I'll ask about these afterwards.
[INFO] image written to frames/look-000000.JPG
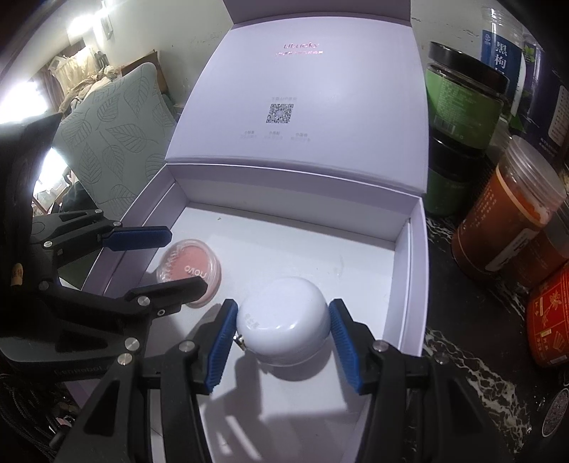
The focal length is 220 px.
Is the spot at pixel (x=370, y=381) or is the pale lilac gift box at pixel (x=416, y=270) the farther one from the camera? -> The pale lilac gift box at pixel (x=416, y=270) is further away.
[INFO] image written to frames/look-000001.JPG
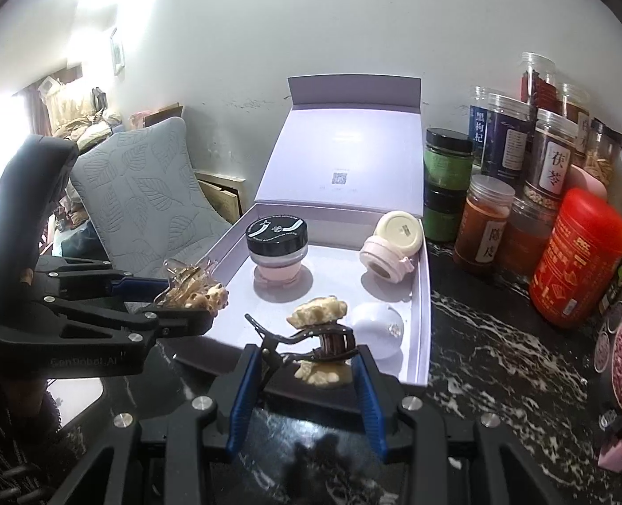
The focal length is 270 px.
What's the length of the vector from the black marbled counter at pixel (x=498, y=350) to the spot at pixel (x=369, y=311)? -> My estimate is 0.158 m.
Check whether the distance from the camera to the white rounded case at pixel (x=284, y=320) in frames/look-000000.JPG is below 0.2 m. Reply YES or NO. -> YES
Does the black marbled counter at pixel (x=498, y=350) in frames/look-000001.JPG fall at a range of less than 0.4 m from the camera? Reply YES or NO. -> YES
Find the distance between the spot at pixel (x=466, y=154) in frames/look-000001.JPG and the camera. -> Around 0.303 m.
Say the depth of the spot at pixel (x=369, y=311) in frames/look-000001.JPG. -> Looks like 0.211 m.
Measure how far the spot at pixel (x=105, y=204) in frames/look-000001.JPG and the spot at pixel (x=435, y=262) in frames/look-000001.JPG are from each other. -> 0.855 m or so.
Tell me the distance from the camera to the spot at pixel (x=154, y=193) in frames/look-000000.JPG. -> It's about 0.180 m away.
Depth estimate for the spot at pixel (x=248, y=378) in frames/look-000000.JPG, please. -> Estimated at 0.130 m.
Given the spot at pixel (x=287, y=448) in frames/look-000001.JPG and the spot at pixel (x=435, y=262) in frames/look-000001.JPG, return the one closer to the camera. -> Looks like the spot at pixel (x=287, y=448) in frames/look-000001.JPG.
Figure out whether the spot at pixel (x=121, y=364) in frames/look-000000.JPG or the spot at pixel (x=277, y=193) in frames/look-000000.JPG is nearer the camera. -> The spot at pixel (x=121, y=364) in frames/look-000000.JPG.
